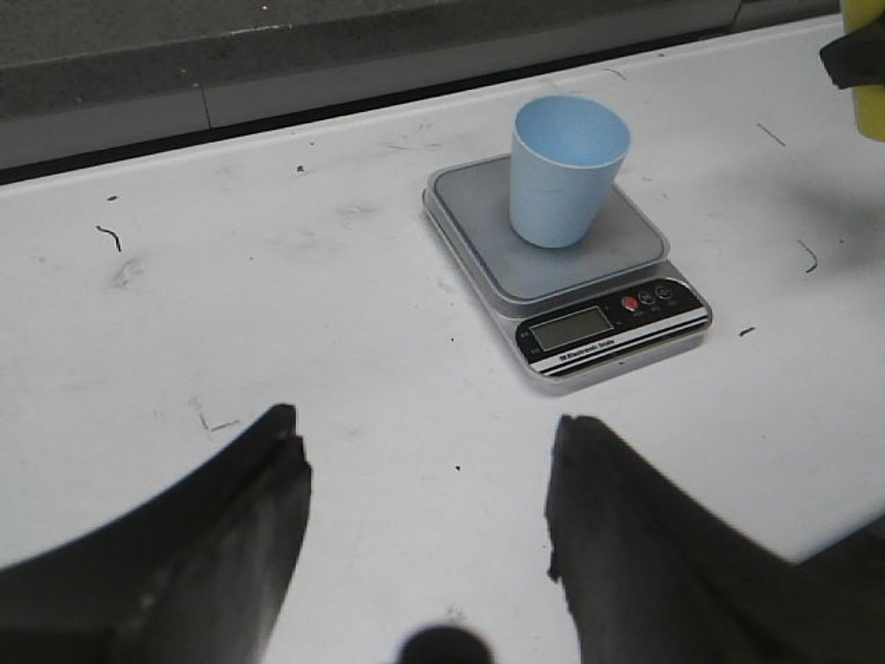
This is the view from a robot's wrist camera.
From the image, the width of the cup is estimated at 6 centimeters.
